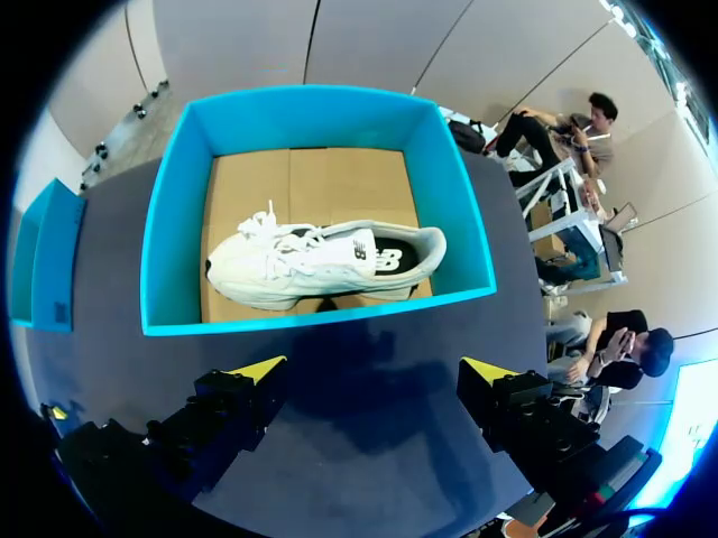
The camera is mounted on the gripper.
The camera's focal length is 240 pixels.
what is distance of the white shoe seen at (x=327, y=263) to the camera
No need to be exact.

225mm.

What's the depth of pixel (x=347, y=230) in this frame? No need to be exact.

253mm.

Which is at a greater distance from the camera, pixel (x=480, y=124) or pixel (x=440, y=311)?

Pixel (x=480, y=124).

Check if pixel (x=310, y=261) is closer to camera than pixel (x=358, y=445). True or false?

True.

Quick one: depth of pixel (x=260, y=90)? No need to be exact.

212mm.

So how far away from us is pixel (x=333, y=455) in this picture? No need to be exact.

280mm.

